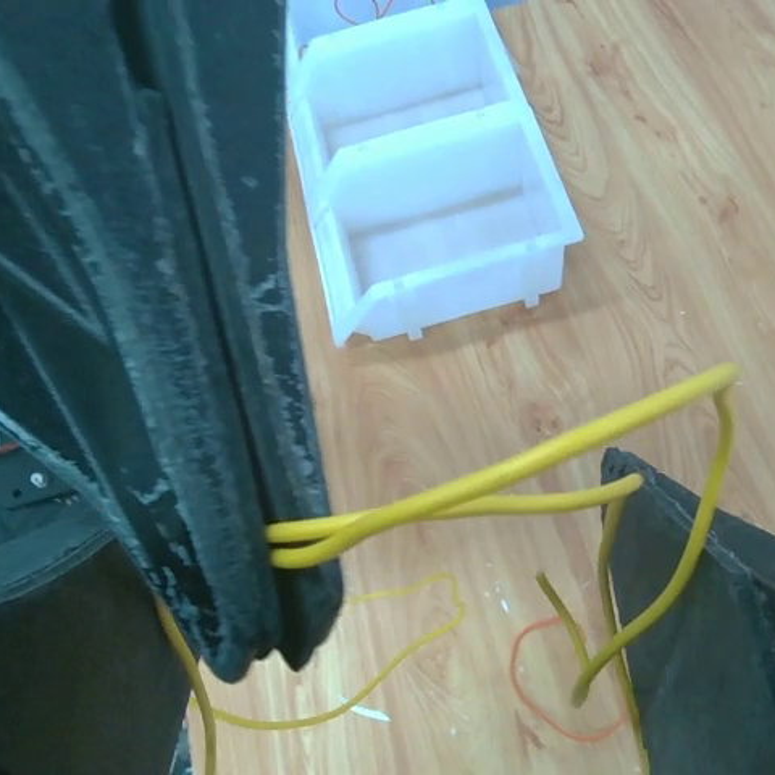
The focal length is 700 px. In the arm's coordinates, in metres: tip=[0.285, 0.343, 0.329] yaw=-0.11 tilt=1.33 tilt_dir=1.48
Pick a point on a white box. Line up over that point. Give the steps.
White box: at (443, 218)
Going straight down, the gripper lands at: (411, 467)
Gap right in the picture ≈ -0.022 m, ignoring height (the point only appears right of the landing spot because of the viewpoint)
Gap up in the picture ≈ 0.316 m
Picture right, in the arm's axes = (cos(yaw), sin(yaw)) = (cos(-0.11), sin(-0.11)) = (0.994, -0.110)
Picture up, in the arm's axes = (-sin(yaw), cos(yaw)) = (0.110, 0.994)
Move = gap right · picture right + gap up · picture up = -0.022 · (0.994, -0.110) + 0.316 · (0.110, 0.994) = (0.013, 0.317) m
New position = tip + move = (0.285, 0.343) + (0.013, 0.317) = (0.298, 0.660) m
Length of the move = √(0.013² + 0.317²) = 0.317 m
Lined up already (within 0.02 m)? 0.317 ≥ 0.02, so no
